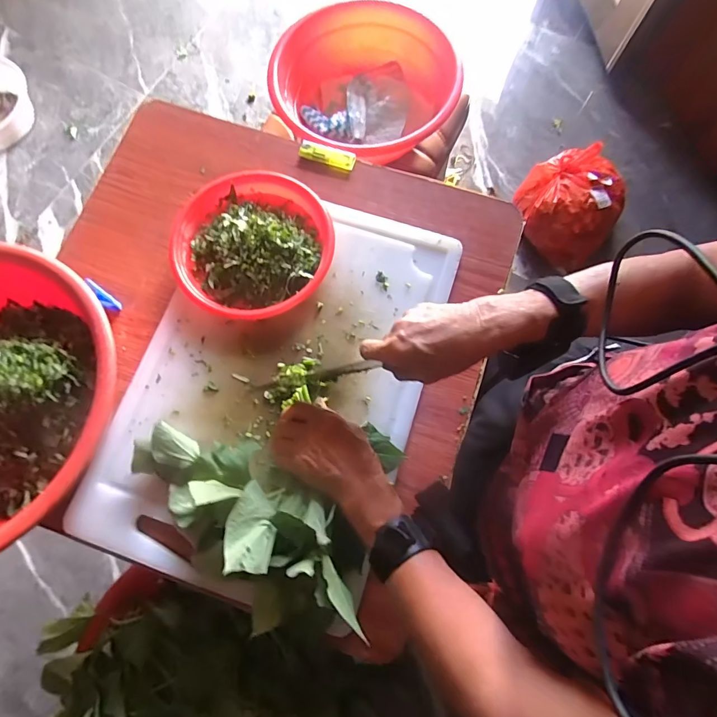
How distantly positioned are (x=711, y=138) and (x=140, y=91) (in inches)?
69.39

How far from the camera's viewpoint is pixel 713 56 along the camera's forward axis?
49.00 inches

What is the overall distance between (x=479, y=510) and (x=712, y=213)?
1.253 metres

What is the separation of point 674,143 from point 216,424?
1.641m

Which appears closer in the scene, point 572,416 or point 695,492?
point 695,492

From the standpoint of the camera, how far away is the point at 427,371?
39.0cm

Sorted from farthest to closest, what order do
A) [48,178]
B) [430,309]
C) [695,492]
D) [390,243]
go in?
[48,178], [390,243], [430,309], [695,492]

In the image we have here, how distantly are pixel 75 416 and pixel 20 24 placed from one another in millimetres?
1676

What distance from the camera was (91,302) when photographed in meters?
0.432

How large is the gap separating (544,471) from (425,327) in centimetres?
15.6

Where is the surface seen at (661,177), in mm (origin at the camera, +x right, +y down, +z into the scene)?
(919, -550, 1257)

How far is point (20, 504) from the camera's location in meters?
0.451

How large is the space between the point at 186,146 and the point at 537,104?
52.95 inches

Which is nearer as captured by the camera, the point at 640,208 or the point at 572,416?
the point at 572,416

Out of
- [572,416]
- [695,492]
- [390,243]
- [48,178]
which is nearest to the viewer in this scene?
[695,492]

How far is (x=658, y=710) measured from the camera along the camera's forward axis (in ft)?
0.635

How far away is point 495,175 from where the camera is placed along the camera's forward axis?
1.260m

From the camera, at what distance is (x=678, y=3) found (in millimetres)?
1114

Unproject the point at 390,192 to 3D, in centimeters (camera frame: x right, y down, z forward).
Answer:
(4.6, -24.0, 60.0)

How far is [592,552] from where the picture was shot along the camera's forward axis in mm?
245

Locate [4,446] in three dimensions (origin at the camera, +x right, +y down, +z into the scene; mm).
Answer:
(-373, 92, 437)

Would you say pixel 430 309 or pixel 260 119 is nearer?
pixel 430 309

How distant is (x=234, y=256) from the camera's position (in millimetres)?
504
